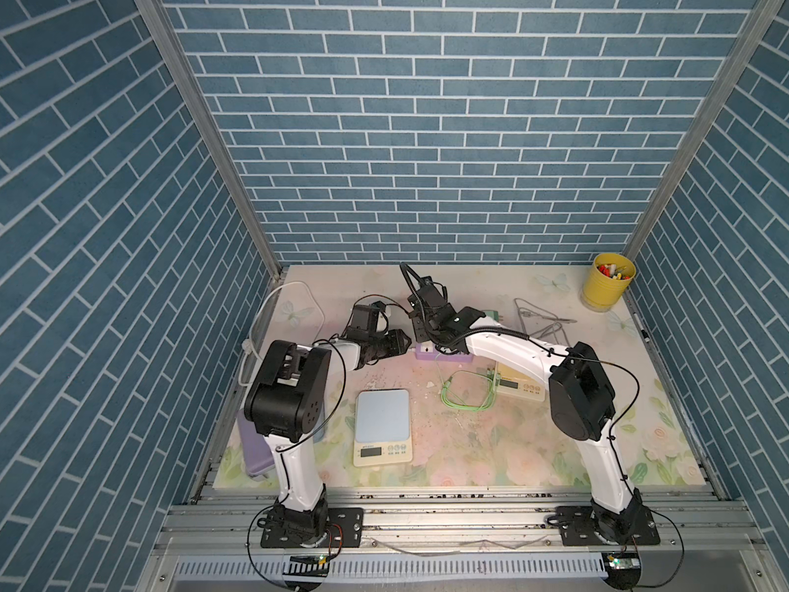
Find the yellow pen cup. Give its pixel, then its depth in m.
(609, 277), 1.014 m
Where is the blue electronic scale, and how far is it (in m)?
(382, 436), 0.856 m
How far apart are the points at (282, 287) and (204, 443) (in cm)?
49.1
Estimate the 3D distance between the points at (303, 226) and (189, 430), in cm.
62.9
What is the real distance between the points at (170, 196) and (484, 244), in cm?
84.4
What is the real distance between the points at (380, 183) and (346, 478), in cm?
76.0
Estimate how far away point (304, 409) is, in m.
0.512
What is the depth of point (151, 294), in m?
0.725
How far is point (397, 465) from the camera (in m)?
0.834
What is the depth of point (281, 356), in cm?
55.1
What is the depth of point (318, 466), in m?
0.833
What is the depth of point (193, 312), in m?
0.854
